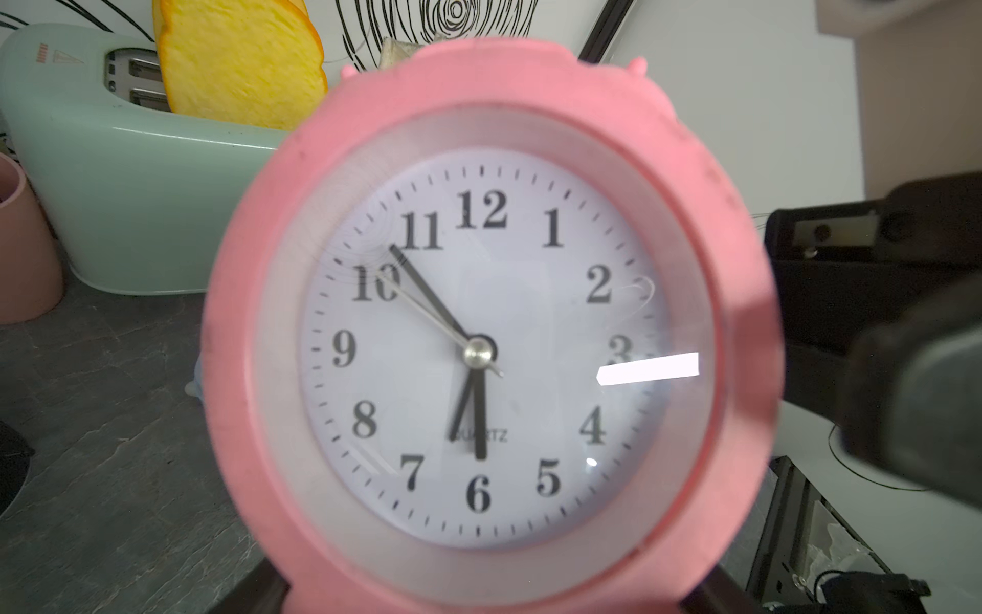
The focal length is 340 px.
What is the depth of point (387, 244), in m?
0.072
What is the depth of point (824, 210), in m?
0.128
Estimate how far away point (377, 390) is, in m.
0.070
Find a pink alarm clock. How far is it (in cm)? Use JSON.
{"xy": [492, 348], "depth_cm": 7.0}
